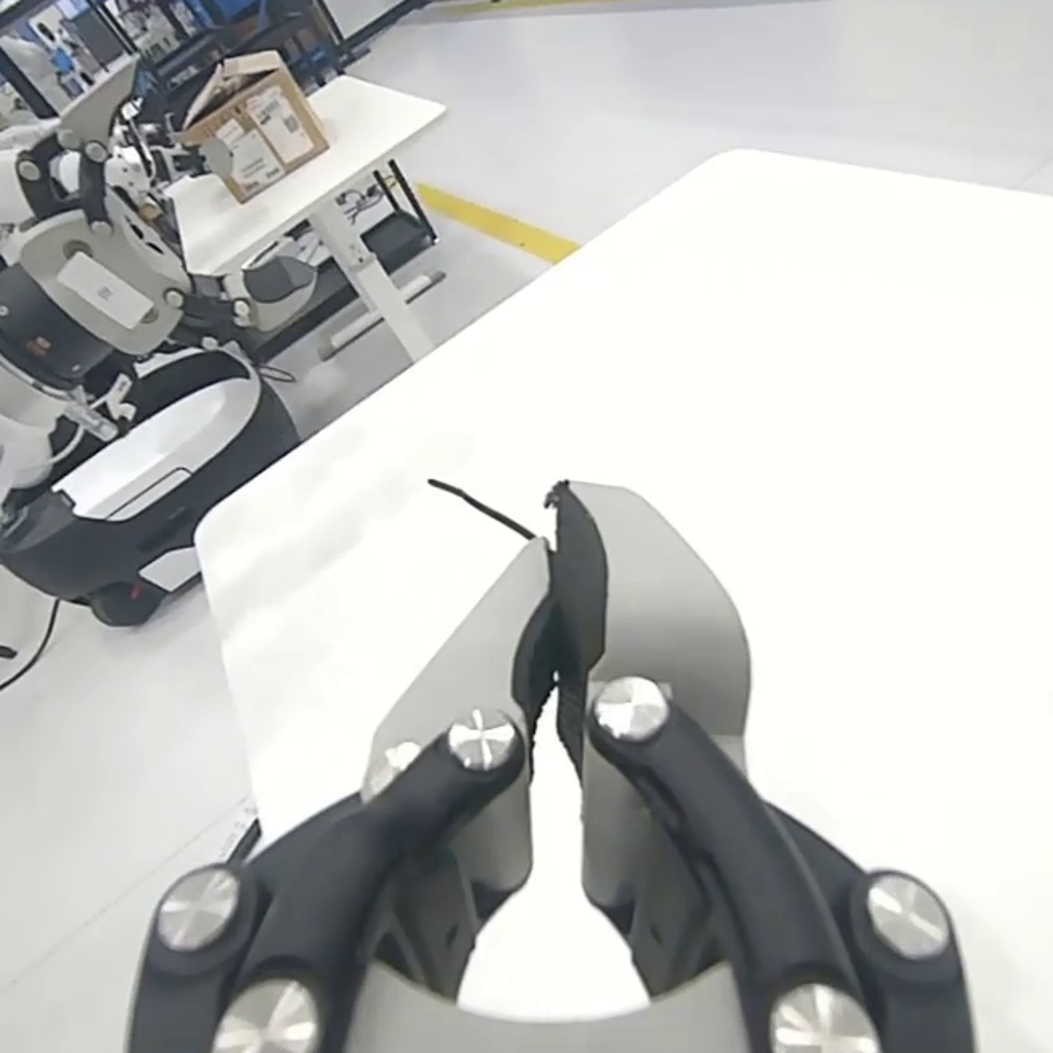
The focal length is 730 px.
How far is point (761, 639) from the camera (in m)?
0.332
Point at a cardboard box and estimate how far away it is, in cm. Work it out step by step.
Location: (248, 106)
Edge pixels: (215, 72), (282, 176)
Apparent size = √((282 − 215)² + (176 − 72)²) = 124 px
Actual size ≈ 24.0 cm
Depth = focal length × actual size / apparent size = 730 × 24.0 / 124 = 141.3 cm
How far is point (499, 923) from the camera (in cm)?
29.3
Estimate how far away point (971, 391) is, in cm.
37.4
